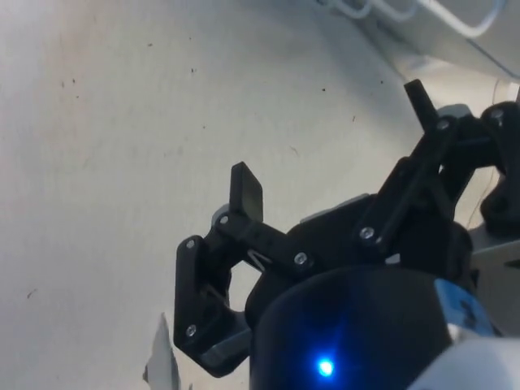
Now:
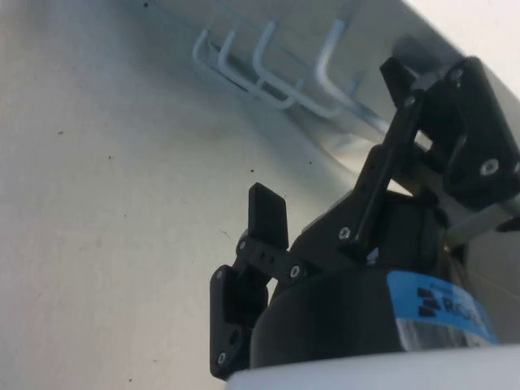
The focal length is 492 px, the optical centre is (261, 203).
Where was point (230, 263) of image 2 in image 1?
[297, 179]
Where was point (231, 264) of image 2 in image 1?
[298, 180]
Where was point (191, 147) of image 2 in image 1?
[266, 63]
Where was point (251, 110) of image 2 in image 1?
[326, 27]
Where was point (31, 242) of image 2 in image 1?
[122, 146]
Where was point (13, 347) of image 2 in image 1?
[105, 238]
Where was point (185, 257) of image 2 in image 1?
[256, 170]
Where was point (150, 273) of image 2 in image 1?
[224, 183]
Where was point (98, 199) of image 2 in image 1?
[180, 110]
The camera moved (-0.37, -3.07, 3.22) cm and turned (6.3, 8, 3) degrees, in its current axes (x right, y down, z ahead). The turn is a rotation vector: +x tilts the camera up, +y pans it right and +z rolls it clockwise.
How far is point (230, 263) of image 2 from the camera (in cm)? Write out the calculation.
Match in image 1: (297, 179)
Lens distortion: small
Without the rotation = (297, 179) rotated by (-6.3, -8, -3) degrees = (228, 233)
Disparity in y = 233 - 263 = -30 px
Pixels from centre = 233 - 203 = 30 px
Depth = (focal length * move down - pixels from centre * move ahead) / disparity = (492 * (-3.07) - 30 * 3.22) / (-30) = (-1510.44 - 96.6) / (-30) = -1607.04 / (-30) = 53.6 cm
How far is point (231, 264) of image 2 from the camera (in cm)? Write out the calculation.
Match in image 1: (298, 180)
Lens distortion: small
Without the rotation = (298, 180) rotated by (-6.3, -8, -3) degrees = (229, 234)
Disparity in y = 234 - 264 = -30 px
Pixels from centre = 234 - 203 = 31 px
Depth = (focal length * move down - pixels from centre * move ahead) / disparity = (492 * (-3.07) - 31 * 3.22) / (-30) = (-1510.44 - 99.82) / (-30) = -1610.26 / (-30) = 53.7 cm
